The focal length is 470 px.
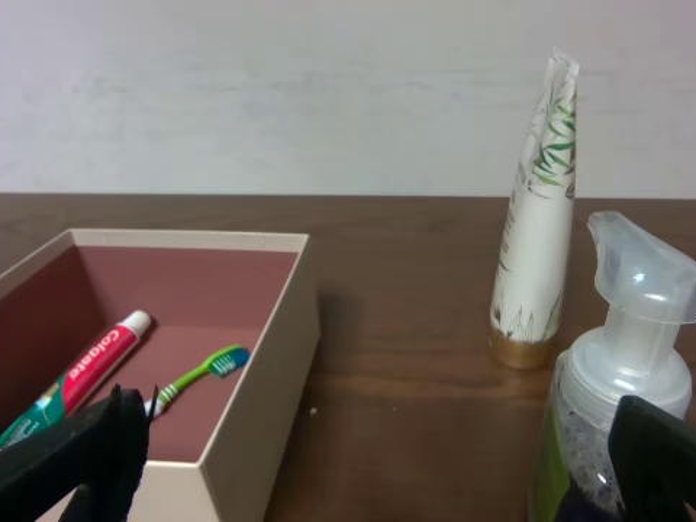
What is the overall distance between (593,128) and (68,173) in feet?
2.26

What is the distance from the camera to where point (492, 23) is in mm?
488

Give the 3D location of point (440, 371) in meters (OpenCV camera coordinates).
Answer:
(0.067, 0.080, 0.338)

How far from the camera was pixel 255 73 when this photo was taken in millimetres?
557

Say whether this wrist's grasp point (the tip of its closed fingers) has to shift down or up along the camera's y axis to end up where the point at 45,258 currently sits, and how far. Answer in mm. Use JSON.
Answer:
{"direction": "up", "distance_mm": 36}

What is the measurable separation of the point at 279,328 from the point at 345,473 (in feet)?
0.31

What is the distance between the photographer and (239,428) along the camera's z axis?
0.21 metres

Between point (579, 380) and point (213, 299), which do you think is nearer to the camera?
point (579, 380)

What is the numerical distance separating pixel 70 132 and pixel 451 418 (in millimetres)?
612

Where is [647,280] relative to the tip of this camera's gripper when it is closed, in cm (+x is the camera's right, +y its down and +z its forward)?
(8.7, -2.8, 4.5)

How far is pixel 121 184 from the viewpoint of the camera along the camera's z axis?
668mm

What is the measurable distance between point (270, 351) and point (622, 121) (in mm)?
493

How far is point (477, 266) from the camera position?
0.46 meters

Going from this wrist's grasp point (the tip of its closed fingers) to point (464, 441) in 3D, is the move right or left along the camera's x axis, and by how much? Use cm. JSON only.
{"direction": "right", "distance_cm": 6.7}

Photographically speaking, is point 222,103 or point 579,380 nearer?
point 579,380

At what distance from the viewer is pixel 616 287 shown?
0.14m

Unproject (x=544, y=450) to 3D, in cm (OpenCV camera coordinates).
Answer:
(8.6, 8.3, 20.0)

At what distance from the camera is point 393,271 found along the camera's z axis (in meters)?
0.46

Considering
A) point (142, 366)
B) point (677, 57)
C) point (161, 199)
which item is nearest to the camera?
point (142, 366)

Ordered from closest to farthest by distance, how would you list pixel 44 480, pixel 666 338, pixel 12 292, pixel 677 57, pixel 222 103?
pixel 44 480
pixel 666 338
pixel 12 292
pixel 677 57
pixel 222 103

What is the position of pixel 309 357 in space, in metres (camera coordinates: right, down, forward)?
(-0.027, 0.068, 0.336)

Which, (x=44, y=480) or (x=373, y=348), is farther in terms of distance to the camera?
(x=373, y=348)

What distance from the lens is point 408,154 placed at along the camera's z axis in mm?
579

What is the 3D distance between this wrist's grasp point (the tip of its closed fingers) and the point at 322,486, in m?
0.20

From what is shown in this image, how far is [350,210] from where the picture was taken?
1.906 feet

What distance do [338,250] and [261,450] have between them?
28.1 cm

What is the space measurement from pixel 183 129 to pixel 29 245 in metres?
0.22
